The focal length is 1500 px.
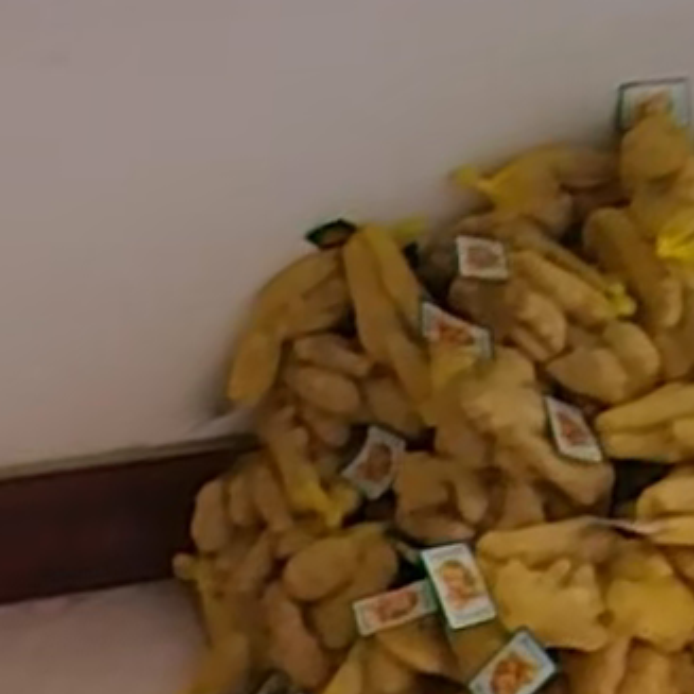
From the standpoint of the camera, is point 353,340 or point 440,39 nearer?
point 440,39

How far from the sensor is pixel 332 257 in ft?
3.983

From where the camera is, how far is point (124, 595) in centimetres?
129.0

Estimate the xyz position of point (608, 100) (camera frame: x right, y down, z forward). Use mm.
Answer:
(225, -213, 1292)

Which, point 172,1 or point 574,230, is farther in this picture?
point 574,230

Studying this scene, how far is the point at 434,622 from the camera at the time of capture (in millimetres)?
1067

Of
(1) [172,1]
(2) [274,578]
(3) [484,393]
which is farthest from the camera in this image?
(2) [274,578]

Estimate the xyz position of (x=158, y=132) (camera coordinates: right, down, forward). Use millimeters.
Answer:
(-137, -156, 1082)

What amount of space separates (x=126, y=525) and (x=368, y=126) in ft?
1.298

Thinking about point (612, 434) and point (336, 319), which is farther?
point (336, 319)

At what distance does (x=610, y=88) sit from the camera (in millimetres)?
1277

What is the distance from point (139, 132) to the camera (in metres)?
1.077

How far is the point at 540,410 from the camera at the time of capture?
108.1cm

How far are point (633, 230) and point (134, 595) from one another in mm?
521

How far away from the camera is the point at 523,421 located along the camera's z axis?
106.1 centimetres

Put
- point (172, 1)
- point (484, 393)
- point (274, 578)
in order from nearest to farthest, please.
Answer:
point (172, 1)
point (484, 393)
point (274, 578)

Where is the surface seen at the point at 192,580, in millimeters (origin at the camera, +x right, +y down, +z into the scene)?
(-131, 197, 1271)

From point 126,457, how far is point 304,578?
0.208 m

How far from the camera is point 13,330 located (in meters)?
1.205

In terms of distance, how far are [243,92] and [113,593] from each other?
0.472 m

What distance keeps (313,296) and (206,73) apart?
0.814 feet

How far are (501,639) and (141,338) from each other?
1.356ft

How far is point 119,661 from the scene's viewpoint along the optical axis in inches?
47.21
